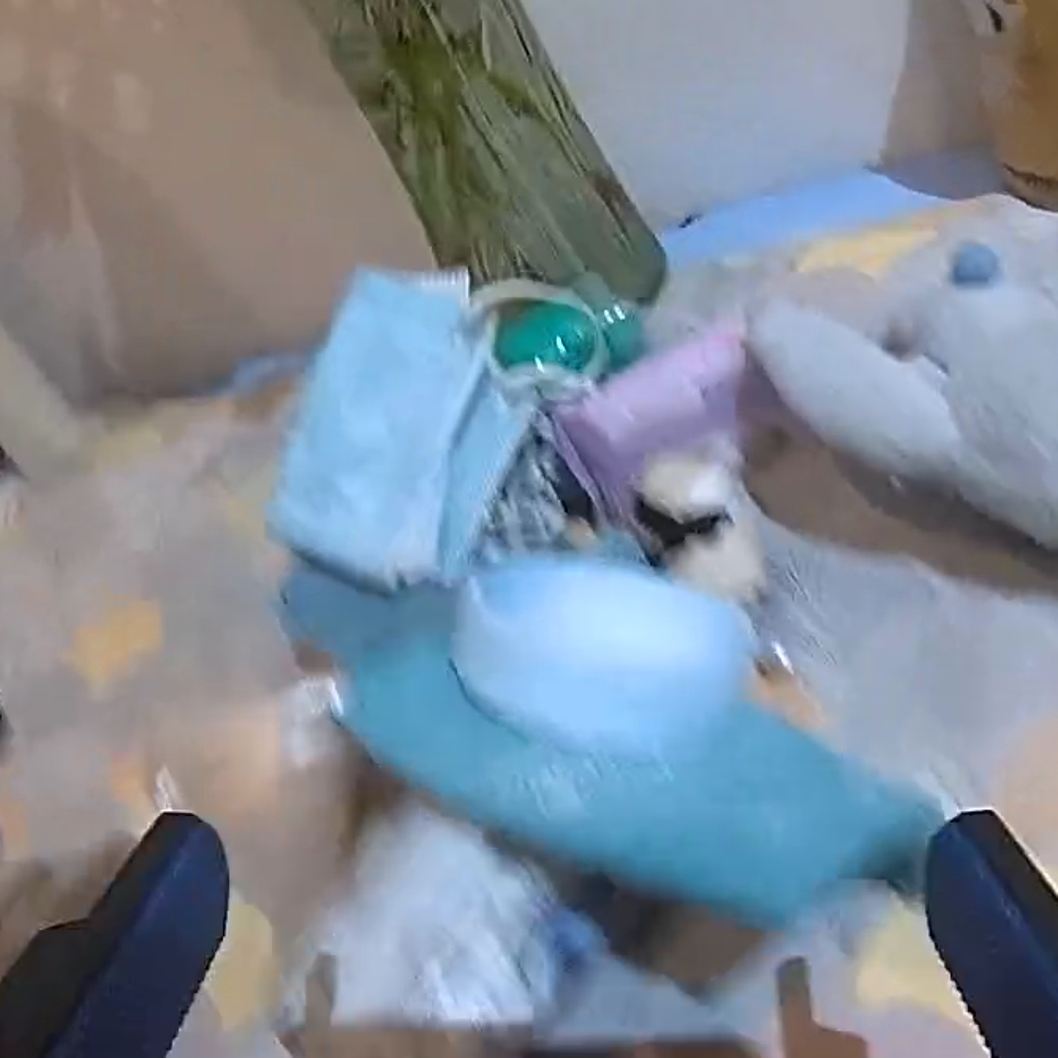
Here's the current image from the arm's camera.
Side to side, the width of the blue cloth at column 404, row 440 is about 0.07 m.
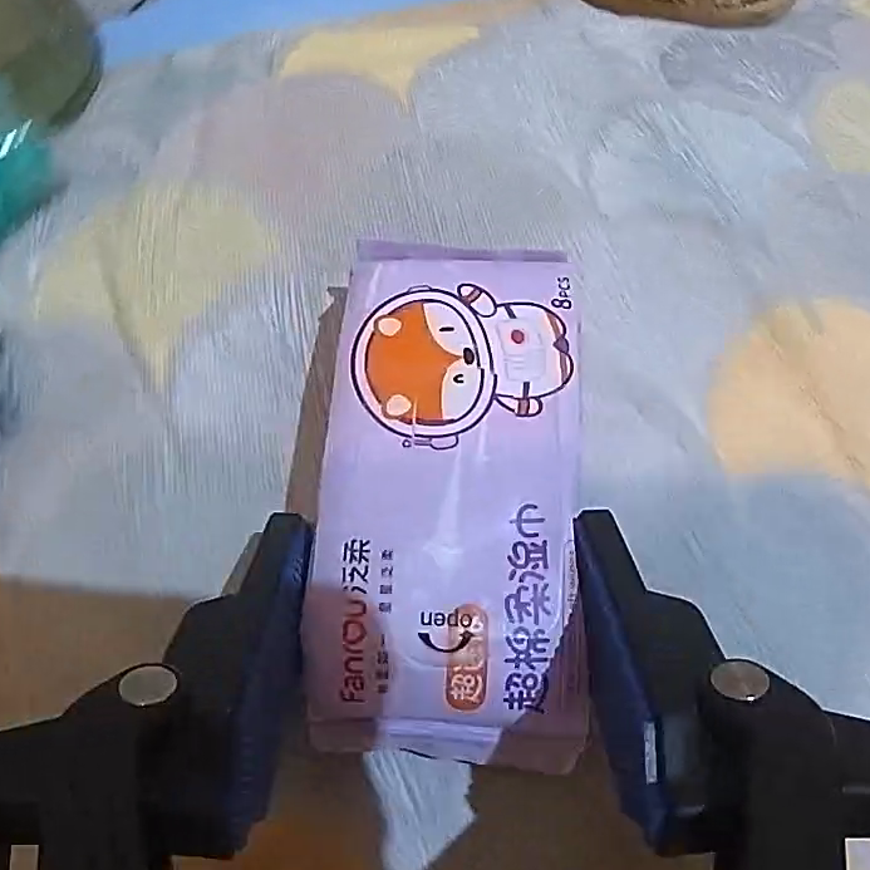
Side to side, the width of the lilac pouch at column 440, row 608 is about 0.04 m.
